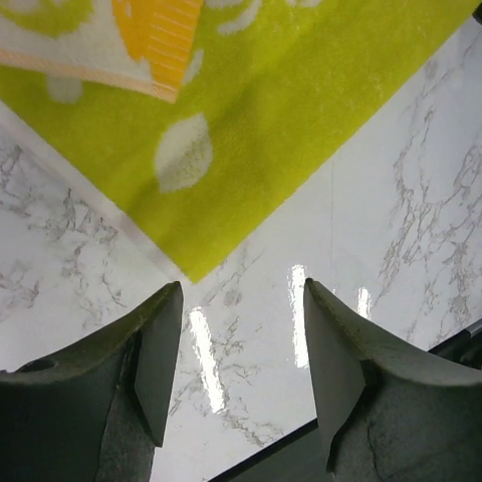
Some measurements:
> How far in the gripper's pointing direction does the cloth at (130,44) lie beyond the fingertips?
Roughly 8.0 centimetres.
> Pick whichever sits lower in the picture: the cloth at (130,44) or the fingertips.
The fingertips.
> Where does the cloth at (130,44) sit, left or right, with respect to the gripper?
Left.
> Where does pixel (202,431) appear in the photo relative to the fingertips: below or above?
Below.
